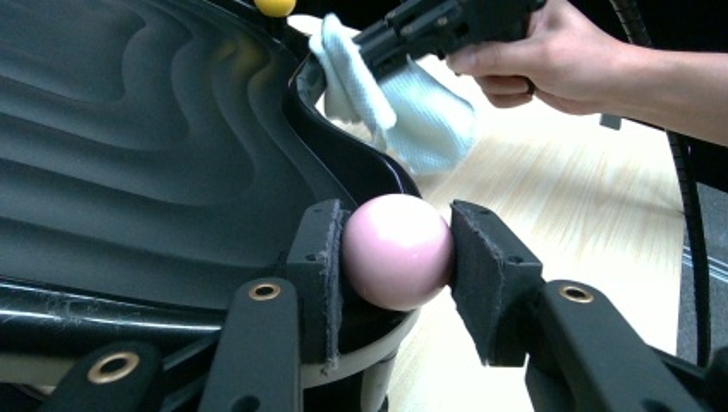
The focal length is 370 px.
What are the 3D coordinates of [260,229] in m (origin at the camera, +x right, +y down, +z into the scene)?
(-0.036, 0.008, 0.130)

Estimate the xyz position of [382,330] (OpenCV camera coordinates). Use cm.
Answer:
(0.5, 3.2, 9.5)

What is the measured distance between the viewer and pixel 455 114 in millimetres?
253

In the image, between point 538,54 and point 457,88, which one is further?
point 457,88

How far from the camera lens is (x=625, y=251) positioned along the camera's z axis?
0.960ft

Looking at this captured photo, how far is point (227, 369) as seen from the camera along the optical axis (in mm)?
52

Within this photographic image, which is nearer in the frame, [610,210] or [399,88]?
[399,88]

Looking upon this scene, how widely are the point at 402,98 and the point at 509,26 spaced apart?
7.7cm

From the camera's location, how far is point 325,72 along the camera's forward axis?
0.790ft

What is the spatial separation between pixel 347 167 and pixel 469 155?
0.756 ft

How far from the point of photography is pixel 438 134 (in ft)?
0.843

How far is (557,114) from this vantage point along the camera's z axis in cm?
44.8

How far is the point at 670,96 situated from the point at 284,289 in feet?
0.997

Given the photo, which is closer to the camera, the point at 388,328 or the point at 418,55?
the point at 388,328

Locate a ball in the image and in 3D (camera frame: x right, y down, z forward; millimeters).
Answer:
(397, 251), at (8, 11, 87)

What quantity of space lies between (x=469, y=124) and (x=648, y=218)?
19.9 centimetres

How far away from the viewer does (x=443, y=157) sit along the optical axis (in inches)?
10.51

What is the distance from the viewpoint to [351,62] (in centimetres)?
22.7
